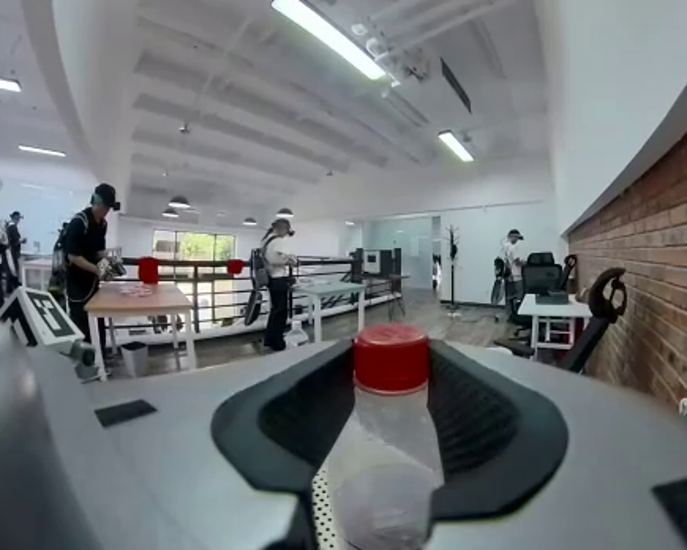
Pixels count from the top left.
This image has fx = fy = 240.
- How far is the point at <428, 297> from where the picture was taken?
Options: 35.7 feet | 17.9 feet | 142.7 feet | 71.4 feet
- 17.9 feet
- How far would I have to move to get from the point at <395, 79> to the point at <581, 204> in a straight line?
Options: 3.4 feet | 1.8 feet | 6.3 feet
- 6.3 feet
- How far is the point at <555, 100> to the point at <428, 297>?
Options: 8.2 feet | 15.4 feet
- 15.4 feet
